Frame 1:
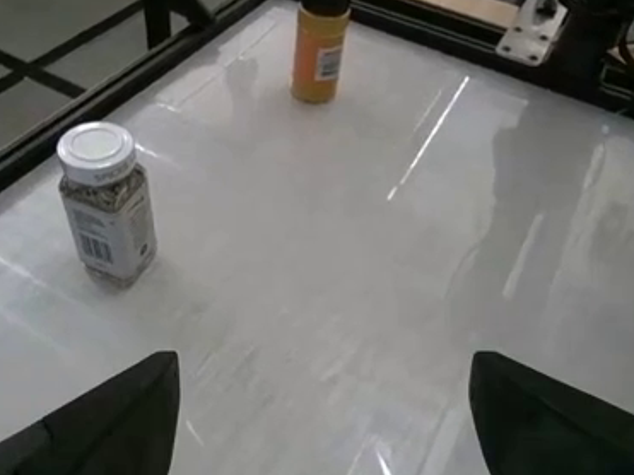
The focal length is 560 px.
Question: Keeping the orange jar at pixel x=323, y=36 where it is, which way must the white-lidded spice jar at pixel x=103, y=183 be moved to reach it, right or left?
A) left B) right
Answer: B)

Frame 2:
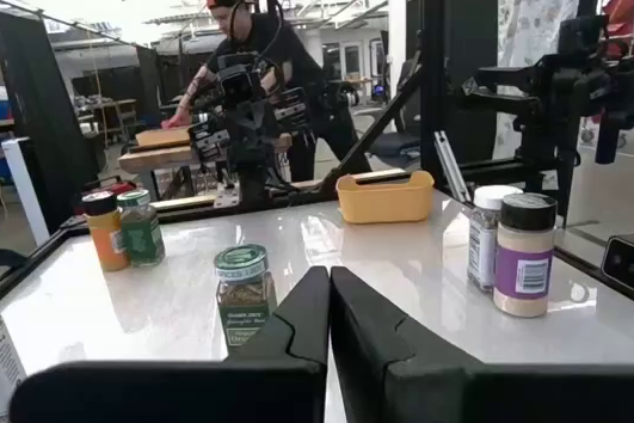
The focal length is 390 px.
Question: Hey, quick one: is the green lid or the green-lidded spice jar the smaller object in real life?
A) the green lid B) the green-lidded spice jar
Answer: A)

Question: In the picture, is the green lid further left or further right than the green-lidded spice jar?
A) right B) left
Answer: A)

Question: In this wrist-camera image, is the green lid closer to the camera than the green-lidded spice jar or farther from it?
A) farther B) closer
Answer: B)

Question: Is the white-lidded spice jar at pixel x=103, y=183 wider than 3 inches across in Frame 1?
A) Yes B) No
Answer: B)

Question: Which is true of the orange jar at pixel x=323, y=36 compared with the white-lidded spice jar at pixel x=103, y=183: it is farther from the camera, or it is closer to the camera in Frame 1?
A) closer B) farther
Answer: B)

